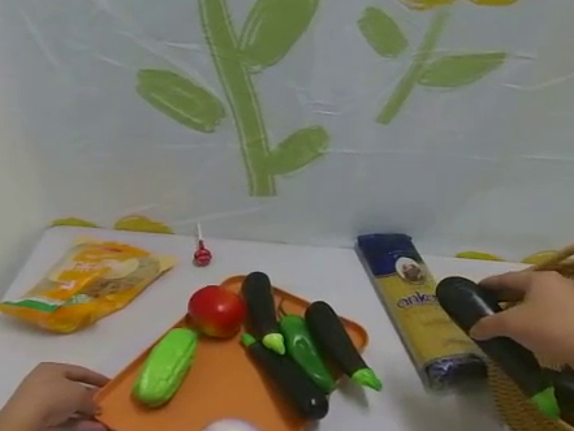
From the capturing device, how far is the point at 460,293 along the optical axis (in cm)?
59.4

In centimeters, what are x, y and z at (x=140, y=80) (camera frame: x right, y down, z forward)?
(-17.8, -18.0, 74.9)

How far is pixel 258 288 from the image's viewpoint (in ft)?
2.601

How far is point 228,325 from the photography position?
29.22 inches

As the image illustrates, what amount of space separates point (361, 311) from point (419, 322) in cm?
7.8

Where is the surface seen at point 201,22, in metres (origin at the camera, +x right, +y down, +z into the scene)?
(-0.098, -0.241, 0.708)

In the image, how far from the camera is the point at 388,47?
0.724m

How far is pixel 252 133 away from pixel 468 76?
271mm

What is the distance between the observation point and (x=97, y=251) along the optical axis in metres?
0.842

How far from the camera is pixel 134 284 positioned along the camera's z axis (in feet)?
2.653

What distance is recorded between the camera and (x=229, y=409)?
658 millimetres

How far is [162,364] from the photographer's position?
65.7 cm

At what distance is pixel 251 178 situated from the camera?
0.848m

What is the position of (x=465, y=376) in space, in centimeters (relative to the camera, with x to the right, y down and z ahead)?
(20.8, 21.0, 71.1)
